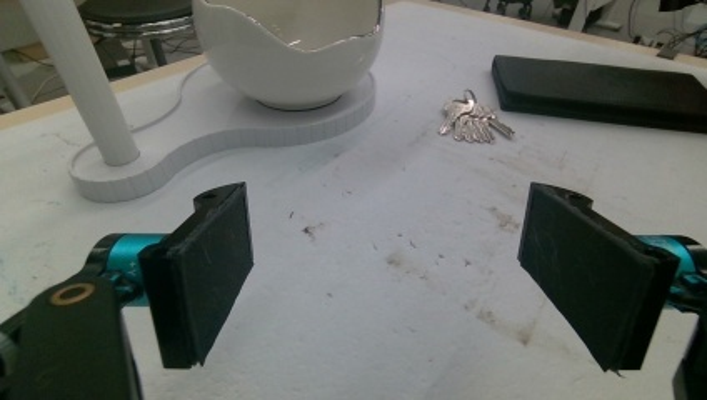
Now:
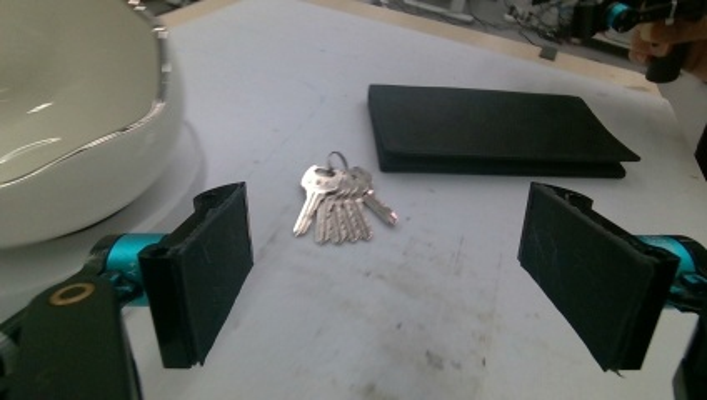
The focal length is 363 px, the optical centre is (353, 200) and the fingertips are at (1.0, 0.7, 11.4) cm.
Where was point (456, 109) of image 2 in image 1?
[567, 74]
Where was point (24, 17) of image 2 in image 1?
out of view
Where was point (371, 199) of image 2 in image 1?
[494, 121]
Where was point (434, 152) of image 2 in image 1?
[546, 95]
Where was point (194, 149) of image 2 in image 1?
[370, 85]
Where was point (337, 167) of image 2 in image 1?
[470, 98]
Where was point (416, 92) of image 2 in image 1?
[533, 62]
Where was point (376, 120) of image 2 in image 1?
[498, 78]
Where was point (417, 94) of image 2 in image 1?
[534, 63]
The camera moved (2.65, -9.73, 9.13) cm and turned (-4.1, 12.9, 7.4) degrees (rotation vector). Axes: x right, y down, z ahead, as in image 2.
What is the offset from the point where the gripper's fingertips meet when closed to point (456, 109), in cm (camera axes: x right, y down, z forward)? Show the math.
Match in image 1: (567, 74)
Lens distortion: small
Corrected for the turn = (567, 74) rotated by (4.1, -12.9, -7.4) degrees = (455, 37)
Parallax in y = 37 - 109 = -72 px
Pixels from centre = 37 - 200 = -163 px
Depth = (focal length * move down - pixels from centre * move ahead) / parallax = (363 * (-9.73) - (-163) * 9.13) / (-72) = (-3531.99 - (-1488.19)) / (-72) = -2043.8 / (-72) = 28.4 cm
Right of the camera = (x - centre x) * depth / focal length = (456 - 353) * 28.4 / 363 = 8.1 cm
Down from the camera = (y - centre y) * depth / focal length = (109 - 200) * 28.4 / 363 = -7.1 cm
Offset = (right, down, depth) - fingertips = (8.1, -7.1, 28.4) - (1.0, 0.7, 11.4) = (7.1, -7.8, 17.0) cm
Would the fingertips close on that exact spot? no
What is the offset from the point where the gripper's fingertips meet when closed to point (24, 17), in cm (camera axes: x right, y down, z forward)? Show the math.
Match in image 1: out of view, so can't triangulate
Depth by eye ≈ 17.4 cm
Right of the camera = (x - centre x) * depth / focal length = (24 - 353) * 17.4 / 363 = -15.8 cm
Down from the camera = (y - centre y) * depth / focal length = (17 - 200) * 17.4 / 363 = -8.8 cm
Offset = (right, down, depth) - fingertips = (-15.8, -8.8, 17.4) - (1.0, 0.7, 11.4) = (-16.8, -9.5, 6.0) cm
Would the fingertips close on that exact spot? no
